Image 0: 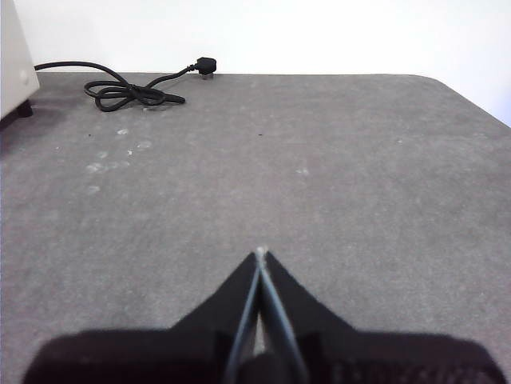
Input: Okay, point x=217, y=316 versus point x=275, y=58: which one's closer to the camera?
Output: Of point x=217, y=316 and point x=275, y=58, the camera is closer to point x=217, y=316.
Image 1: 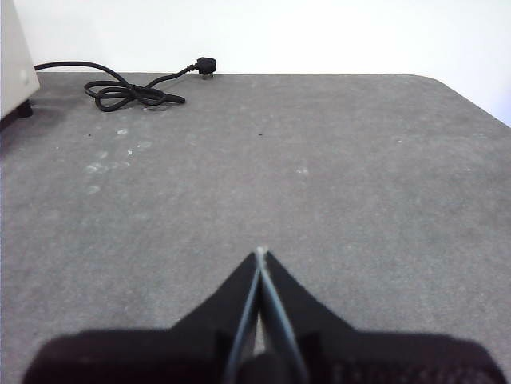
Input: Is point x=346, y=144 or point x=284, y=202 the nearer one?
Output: Between point x=284, y=202 and point x=346, y=144, the nearer to the camera turns out to be point x=284, y=202.
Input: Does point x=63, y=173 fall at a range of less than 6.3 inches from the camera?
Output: no
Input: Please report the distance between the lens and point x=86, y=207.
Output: The distance from the camera to point x=86, y=207 is 13.5 inches.
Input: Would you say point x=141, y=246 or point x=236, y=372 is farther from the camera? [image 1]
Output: Comparing point x=236, y=372 and point x=141, y=246, the more distant object is point x=141, y=246.
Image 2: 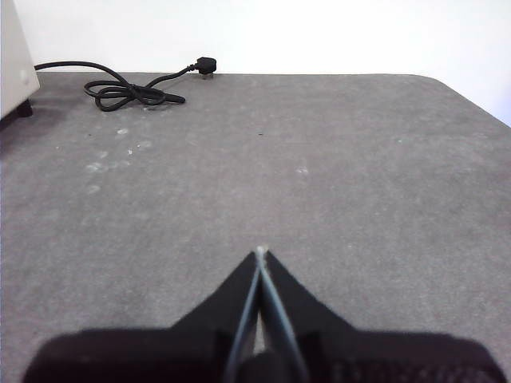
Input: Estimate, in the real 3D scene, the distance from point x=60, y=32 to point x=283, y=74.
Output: The estimated distance from point x=283, y=74 to point x=60, y=32 is 16.6 inches.
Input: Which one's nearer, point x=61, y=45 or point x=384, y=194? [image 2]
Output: In the depth comparison of point x=61, y=45 and point x=384, y=194, the closer one is point x=384, y=194.
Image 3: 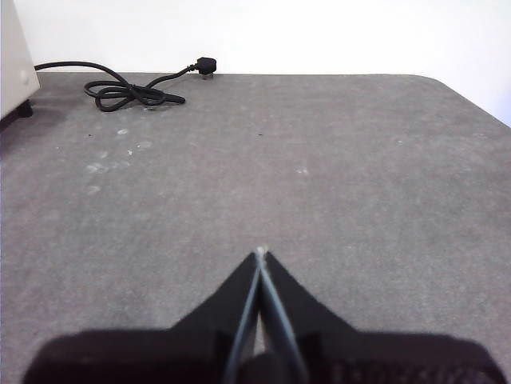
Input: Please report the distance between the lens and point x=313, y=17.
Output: Point x=313, y=17 appears at a camera distance of 26.0 inches.
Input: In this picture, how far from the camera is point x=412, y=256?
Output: Point x=412, y=256 lies at roughly 11.9 inches from the camera.
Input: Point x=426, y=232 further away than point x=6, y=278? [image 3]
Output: yes
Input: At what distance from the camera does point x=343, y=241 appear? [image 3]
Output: The camera is separated from point x=343, y=241 by 12.4 inches.
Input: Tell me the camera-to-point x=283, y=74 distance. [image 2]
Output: Point x=283, y=74 is at a depth of 28.5 inches.
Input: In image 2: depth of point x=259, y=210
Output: From where the picture was taken, point x=259, y=210 is about 13.7 inches away.
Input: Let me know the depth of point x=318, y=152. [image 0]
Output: Seen from the camera, point x=318, y=152 lies at a depth of 17.8 inches.
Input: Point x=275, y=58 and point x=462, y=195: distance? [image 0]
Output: As the crow flies, point x=275, y=58 to point x=462, y=195 is 17.9 inches.
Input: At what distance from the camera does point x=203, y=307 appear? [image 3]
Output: Along the camera's viewing axis, point x=203, y=307 is 3.5 inches out.
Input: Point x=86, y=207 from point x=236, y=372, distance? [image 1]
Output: Between point x=86, y=207 and point x=236, y=372, the distance is 12.2 inches.
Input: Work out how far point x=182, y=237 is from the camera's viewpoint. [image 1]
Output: From the lens, point x=182, y=237 is about 12.3 inches away.
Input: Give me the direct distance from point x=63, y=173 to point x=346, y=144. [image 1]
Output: The segment joining point x=63, y=173 and point x=346, y=144 has a length of 13.2 inches.
